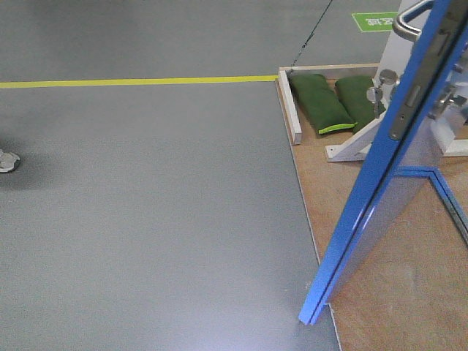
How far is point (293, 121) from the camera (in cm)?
176.8
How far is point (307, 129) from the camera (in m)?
1.832
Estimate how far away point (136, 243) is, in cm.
144.7
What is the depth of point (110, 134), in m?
1.866
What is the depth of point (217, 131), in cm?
185.1
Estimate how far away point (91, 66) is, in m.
2.366
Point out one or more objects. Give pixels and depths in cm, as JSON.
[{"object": "grey white sneaker", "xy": [9, 161], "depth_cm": 166.8}]
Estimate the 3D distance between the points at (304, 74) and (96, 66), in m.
1.332
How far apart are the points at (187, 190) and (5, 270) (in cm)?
75.5
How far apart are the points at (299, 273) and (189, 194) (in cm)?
57.7
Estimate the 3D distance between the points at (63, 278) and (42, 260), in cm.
12.1
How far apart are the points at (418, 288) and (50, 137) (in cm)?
181.5
